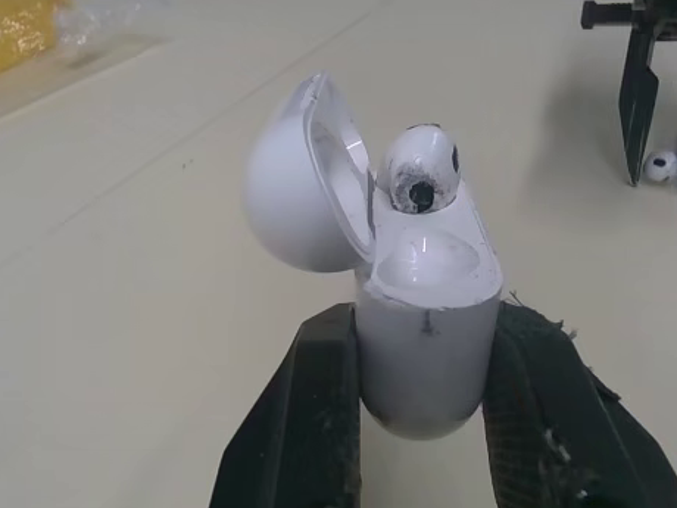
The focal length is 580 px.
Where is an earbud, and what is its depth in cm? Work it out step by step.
Location: (418, 177)
Edges: (418, 125), (418, 212)
Span in the image = 212 - 125 = 87 px
Real span: about 1.3 cm
Depth = focal length * real span / span in the image = 580 * 1.3 / 87 = 8.7 cm
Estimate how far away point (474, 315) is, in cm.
7.4
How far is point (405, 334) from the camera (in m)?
0.075
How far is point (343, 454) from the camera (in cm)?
6.3
